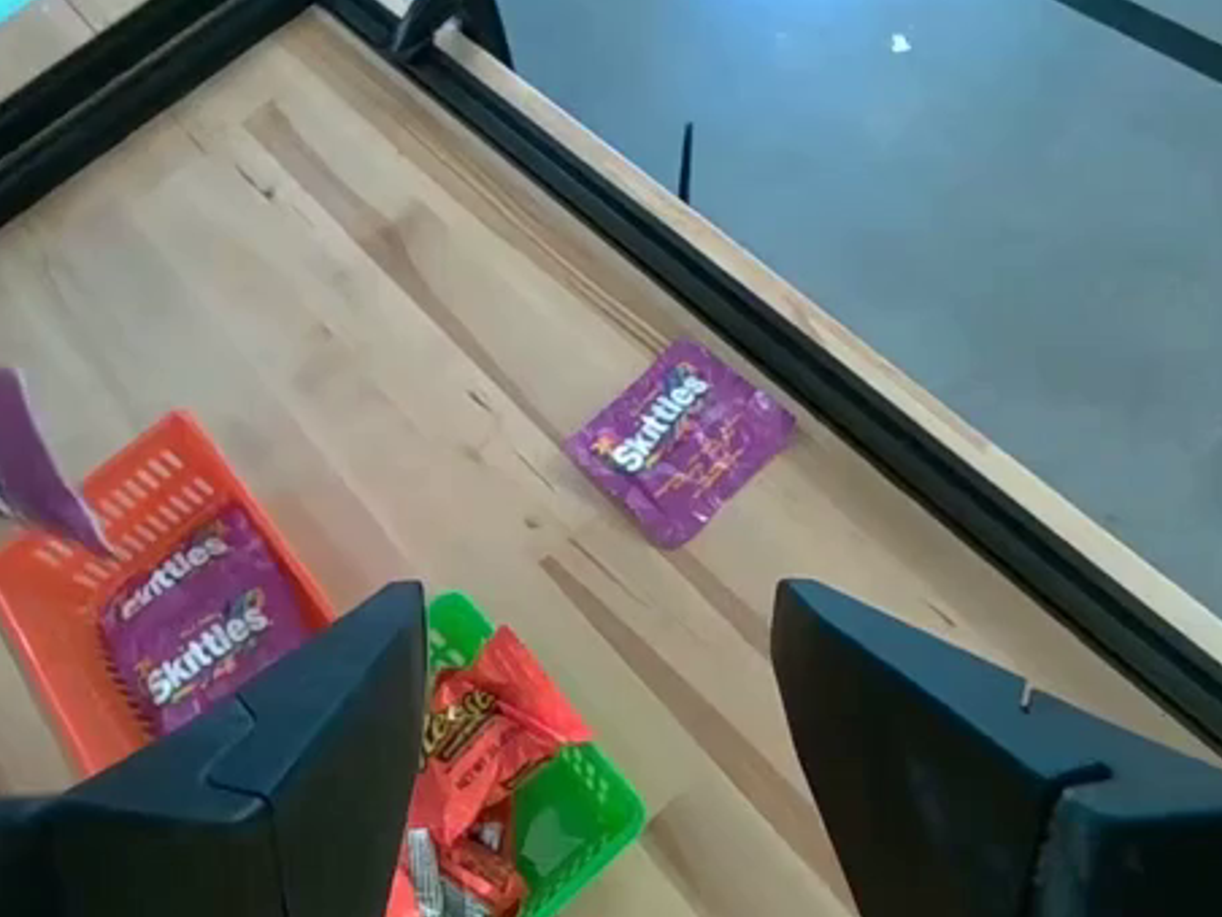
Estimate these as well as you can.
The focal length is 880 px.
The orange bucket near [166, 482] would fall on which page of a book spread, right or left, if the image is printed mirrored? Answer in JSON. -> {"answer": "right"}
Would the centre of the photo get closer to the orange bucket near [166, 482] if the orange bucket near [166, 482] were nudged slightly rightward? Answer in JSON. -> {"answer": "yes"}
